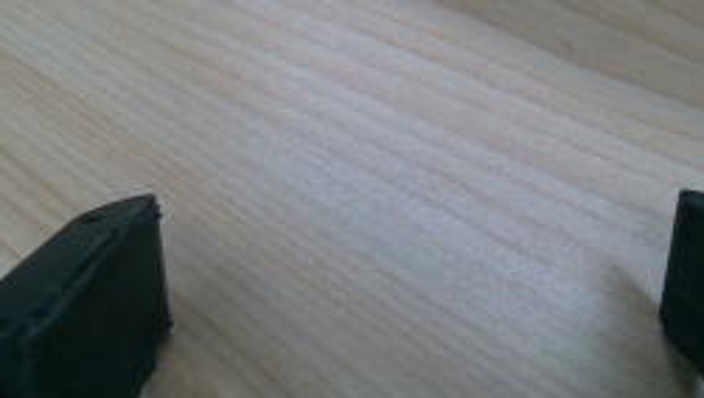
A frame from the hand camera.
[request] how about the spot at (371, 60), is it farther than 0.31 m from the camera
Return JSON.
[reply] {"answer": false}
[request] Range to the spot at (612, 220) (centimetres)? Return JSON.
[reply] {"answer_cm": 10.9}
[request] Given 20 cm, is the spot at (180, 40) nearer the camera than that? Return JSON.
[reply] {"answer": true}
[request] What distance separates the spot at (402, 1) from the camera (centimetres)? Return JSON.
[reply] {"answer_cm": 13.3}
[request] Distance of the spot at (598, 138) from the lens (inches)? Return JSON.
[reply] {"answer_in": 4.6}
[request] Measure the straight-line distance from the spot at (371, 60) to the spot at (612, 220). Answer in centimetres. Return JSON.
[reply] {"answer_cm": 5.6}
